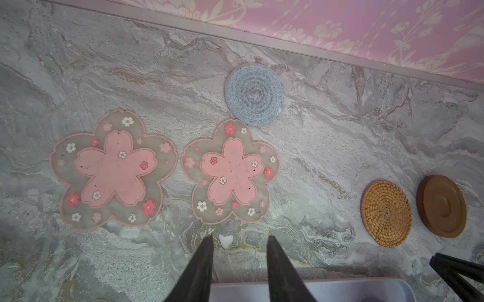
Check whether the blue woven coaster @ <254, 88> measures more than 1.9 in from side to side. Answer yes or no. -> yes
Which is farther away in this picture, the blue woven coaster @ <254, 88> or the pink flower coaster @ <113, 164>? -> the blue woven coaster
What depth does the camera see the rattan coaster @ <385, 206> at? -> 12.1 in
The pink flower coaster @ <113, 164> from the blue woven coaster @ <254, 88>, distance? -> 9.3 in
